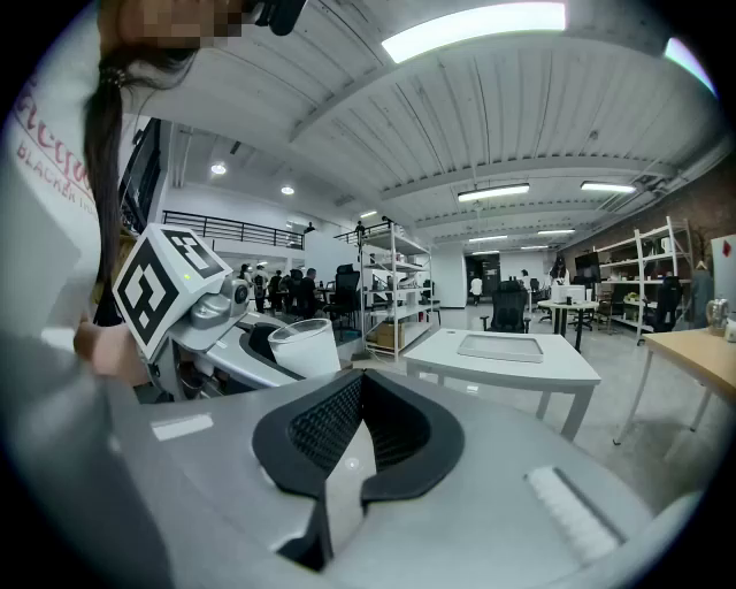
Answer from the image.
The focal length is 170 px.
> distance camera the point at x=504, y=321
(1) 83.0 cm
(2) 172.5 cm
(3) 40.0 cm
2
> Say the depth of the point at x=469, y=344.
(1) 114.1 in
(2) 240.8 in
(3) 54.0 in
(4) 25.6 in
4
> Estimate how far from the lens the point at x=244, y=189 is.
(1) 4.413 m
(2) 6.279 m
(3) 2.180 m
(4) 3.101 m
1
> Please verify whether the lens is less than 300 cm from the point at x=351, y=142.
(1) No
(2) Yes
2
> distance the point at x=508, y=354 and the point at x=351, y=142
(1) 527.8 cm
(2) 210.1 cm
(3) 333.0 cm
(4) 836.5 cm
2
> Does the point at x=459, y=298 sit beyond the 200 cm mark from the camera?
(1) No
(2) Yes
2
